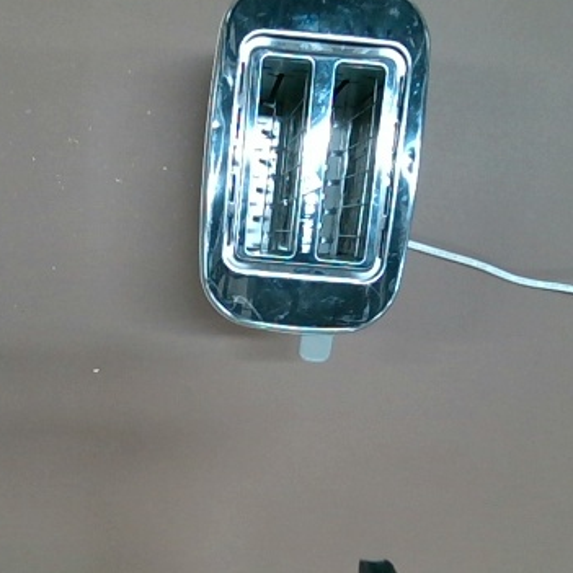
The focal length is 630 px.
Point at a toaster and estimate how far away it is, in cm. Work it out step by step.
Position in the image: (317, 154)
Edge pixels: (204, 145), (418, 167)
Size in pixels = √((418 - 204)² + (167 - 145)²) = 215 px
Actual size ≈ 15.4 cm
Depth = focal length · actual size / size in pixels = 630 · 15.4 / 215 = 45.1 cm
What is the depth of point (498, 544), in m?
0.695
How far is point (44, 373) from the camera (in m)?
0.663
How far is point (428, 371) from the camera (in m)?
0.661
